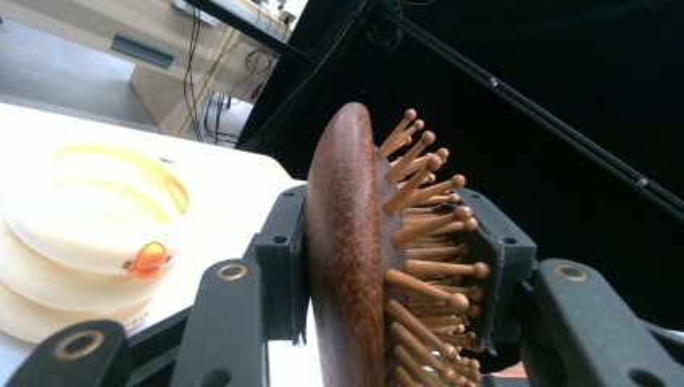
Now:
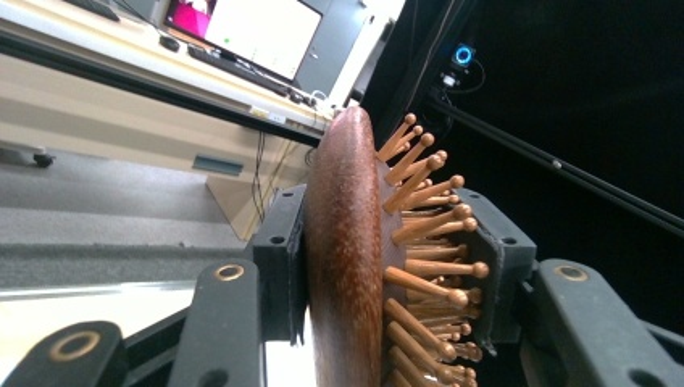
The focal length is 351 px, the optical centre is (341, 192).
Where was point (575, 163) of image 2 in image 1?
[509, 84]
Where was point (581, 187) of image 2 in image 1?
[510, 108]
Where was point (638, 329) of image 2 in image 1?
on the gripper
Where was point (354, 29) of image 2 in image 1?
out of view
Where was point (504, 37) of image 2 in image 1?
out of view
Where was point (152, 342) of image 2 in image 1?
on the gripper
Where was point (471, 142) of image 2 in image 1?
[417, 59]
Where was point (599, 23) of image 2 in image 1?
out of view
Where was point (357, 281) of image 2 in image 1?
moved
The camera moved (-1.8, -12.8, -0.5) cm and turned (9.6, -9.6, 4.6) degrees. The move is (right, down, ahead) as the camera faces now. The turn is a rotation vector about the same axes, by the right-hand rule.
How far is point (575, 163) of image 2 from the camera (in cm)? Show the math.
In image 1: (509, 84)
Lens distortion: small
Corrected for the turn = (509, 84) rotated by (-9.6, 9.6, -4.6) degrees = (571, 122)
Disparity in y = 122 - 163 = -41 px
Pixels from centre = 122 - 192 = -70 px
Depth = (focal length · move down - pixels from centre · move ahead) / disparity = (351 · (-12.8) - (-70) · (-0.5)) / (-41) = (-4492.8 - 35) / (-41) = -4527.8 / (-41) = 110.4 cm
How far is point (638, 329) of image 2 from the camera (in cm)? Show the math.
In image 1: it moves with the camera, so can't triangulate
Depth by eye ≈ 5.6 cm
